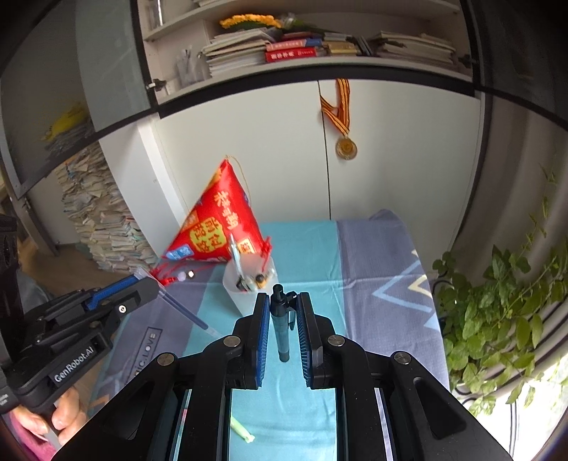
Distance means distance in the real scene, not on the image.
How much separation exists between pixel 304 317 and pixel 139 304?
0.121m

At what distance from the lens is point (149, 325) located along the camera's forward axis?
1.113 feet

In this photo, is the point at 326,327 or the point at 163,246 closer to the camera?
the point at 326,327

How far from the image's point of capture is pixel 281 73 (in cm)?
45.1

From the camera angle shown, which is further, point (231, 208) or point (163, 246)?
point (163, 246)

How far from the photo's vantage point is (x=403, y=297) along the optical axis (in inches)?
12.17

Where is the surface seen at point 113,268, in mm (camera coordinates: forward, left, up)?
(1251, 1240, -192)

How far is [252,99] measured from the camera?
0.492 m

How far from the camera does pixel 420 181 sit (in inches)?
22.65

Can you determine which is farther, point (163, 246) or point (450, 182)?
point (163, 246)

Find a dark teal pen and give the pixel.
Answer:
(282,319)

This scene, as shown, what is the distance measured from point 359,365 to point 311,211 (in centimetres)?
67.1

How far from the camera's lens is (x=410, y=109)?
1.436 ft

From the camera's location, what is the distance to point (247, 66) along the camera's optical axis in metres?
0.468

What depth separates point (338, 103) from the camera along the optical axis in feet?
1.553

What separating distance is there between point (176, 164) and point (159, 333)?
55.5cm

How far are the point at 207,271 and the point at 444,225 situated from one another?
814mm

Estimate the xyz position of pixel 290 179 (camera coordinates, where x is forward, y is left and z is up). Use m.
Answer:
(0.647, -0.027, 0.190)
